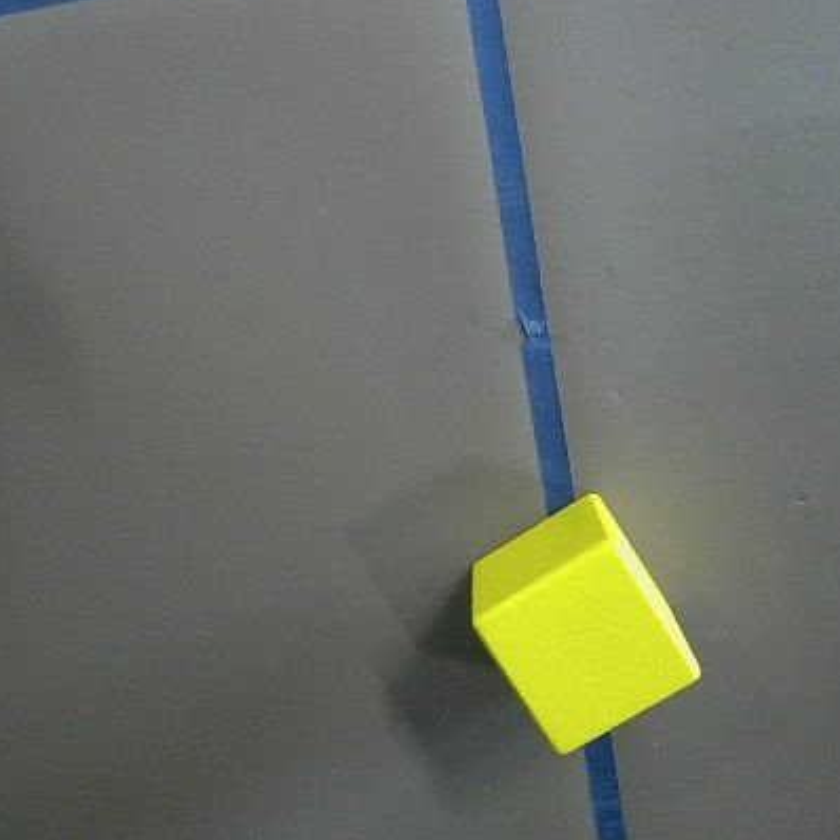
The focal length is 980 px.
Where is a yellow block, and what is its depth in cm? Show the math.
Pixel: (575, 621)
Edges: (521, 536), (632, 713)
Size in pixels = sqrt((632 - 521)^2 + (713 - 536)^2) = 209 px
Physical size ≈ 6.2 cm
Distance from the camera = focal length * physical size / size in pixels = 980 * 6.2 / 209 = 29.1 cm
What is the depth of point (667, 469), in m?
0.32
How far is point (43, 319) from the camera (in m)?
0.33
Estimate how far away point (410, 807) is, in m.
0.34
